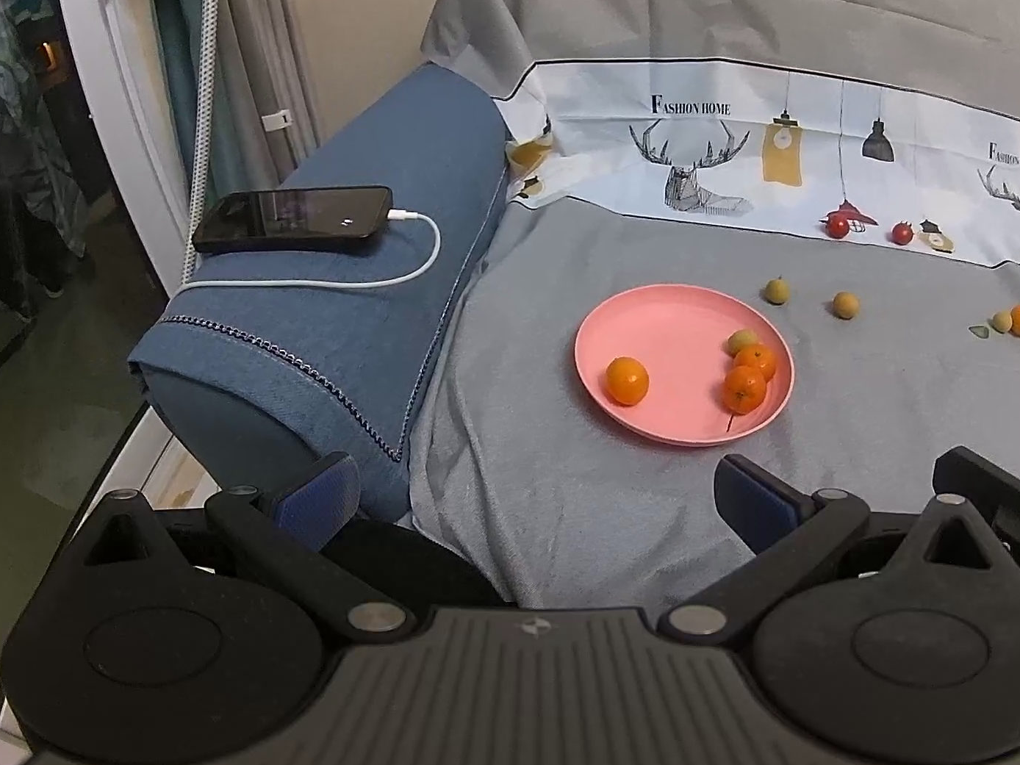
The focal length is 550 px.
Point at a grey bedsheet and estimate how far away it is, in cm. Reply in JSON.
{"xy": [573, 513], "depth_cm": 38.7}
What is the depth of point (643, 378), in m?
0.450
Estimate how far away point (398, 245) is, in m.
0.418
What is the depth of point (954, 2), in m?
0.579
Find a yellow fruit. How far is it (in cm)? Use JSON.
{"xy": [846, 303], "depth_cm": 52.7}
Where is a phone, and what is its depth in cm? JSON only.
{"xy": [332, 217], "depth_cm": 39.4}
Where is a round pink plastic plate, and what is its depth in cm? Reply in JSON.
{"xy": [671, 327], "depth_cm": 52.5}
